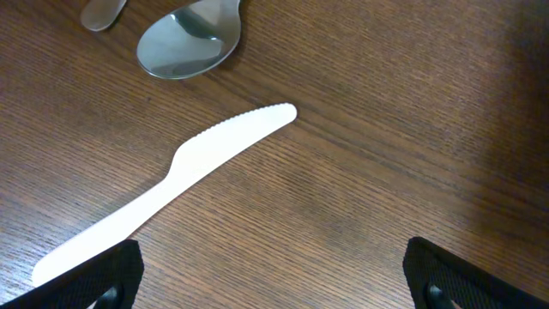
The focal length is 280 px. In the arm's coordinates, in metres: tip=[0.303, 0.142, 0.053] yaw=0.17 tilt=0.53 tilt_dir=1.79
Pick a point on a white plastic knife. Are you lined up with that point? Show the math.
White plastic knife: pixel (171, 185)
Where the gripper would land: (277, 222)
Offset right in the image ≈ -0.061 m
Offset up in the image ≈ 0.020 m
Image right, in the arm's axes = (cos(yaw), sin(yaw)) = (cos(0.17), sin(0.17)) = (0.986, 0.169)
Image up, in the arm's axes = (-sin(yaw), cos(yaw)) = (-0.169, 0.986)
Move = offset right · image right + offset up · image up = -0.061 · (0.986, 0.169) + 0.020 · (-0.169, 0.986) = (-0.064, 0.009) m
New position = tip + move = (0.303, 0.142) + (-0.064, 0.009) = (0.239, 0.151) m
Length of the move = √((-0.064)² + 0.009²) = 0.065 m
Lined up (within 0.02 m)? 0.065 ≥ 0.02, so no
